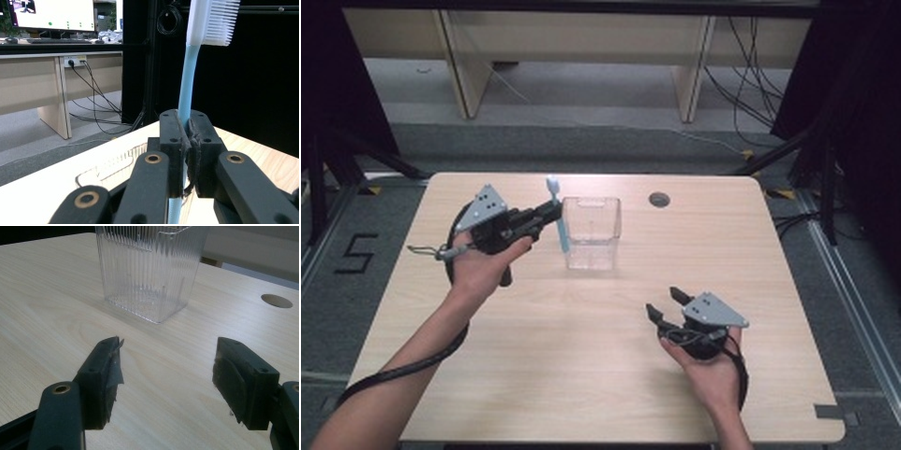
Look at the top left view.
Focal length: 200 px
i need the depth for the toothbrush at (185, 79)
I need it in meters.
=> The picture puts the toothbrush at (185, 79) at a depth of 0.09 m.
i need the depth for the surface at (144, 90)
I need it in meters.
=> The picture puts the surface at (144, 90) at a depth of 1.47 m.
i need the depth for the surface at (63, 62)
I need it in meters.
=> The picture puts the surface at (63, 62) at a depth of 1.40 m.
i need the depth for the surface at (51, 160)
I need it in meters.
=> The picture puts the surface at (51, 160) at a depth of 1.42 m.
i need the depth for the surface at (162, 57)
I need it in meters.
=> The picture puts the surface at (162, 57) at a depth of 1.36 m.
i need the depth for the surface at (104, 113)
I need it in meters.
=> The picture puts the surface at (104, 113) at a depth of 2.02 m.
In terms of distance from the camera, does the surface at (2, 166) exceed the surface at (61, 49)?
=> yes
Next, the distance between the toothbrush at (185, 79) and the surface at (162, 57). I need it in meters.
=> Between the toothbrush at (185, 79) and the surface at (162, 57), the distance is 1.31 m.
